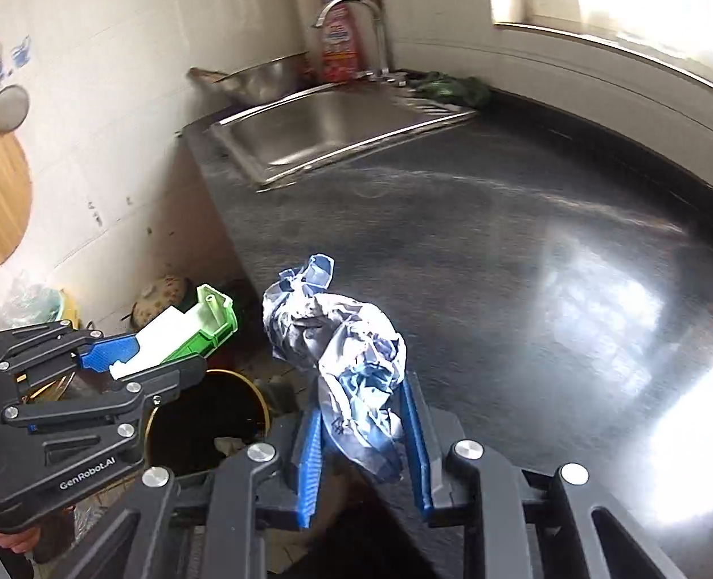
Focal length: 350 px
Of the bin at (209, 423) and the green shell at (204, 325), the camera is closer to the green shell.
Measured from the camera, the farther of the point at (518, 214) and the point at (609, 406) is the point at (518, 214).
The 3D distance between the green shell at (204, 325) and the bin at (209, 423) comes to 57.0 cm.
Relative to the camera, the point at (336, 280) sits at a depth of 29.7 cm.
